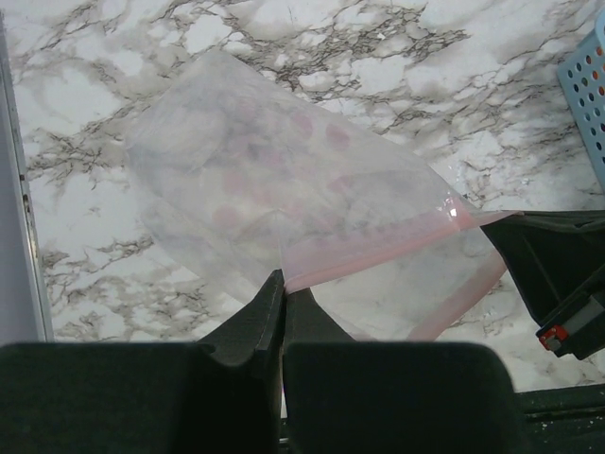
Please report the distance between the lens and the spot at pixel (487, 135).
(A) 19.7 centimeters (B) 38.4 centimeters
(B)
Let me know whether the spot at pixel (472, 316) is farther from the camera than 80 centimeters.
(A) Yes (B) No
(B)
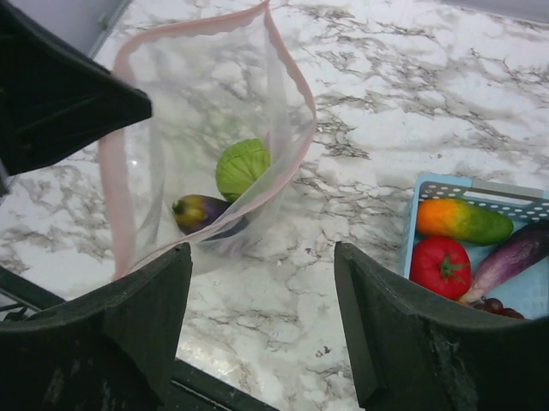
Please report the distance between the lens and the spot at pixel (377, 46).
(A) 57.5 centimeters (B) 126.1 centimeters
(A)
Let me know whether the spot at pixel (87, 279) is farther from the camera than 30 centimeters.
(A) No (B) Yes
(B)
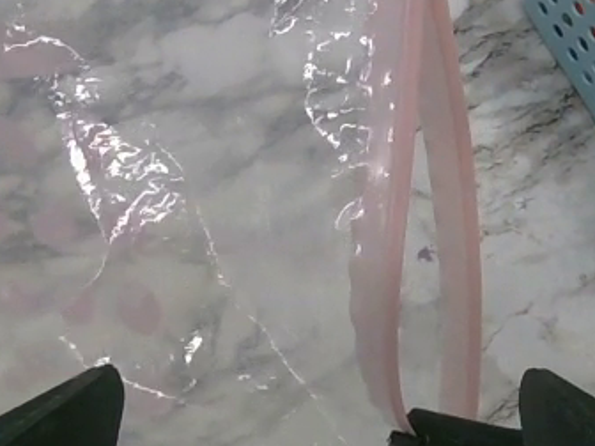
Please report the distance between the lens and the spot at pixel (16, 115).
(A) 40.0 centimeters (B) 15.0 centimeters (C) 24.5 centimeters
(A)
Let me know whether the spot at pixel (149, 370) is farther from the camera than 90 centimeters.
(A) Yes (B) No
(B)
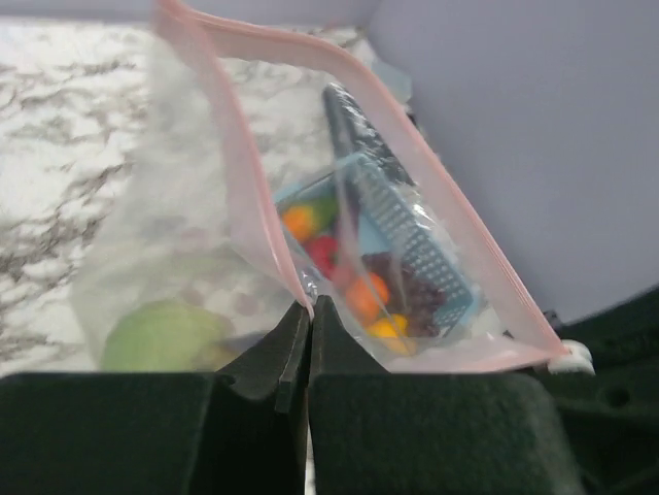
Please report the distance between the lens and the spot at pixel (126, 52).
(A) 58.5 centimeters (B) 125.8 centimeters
(A)
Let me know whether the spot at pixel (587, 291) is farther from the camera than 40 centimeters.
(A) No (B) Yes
(B)
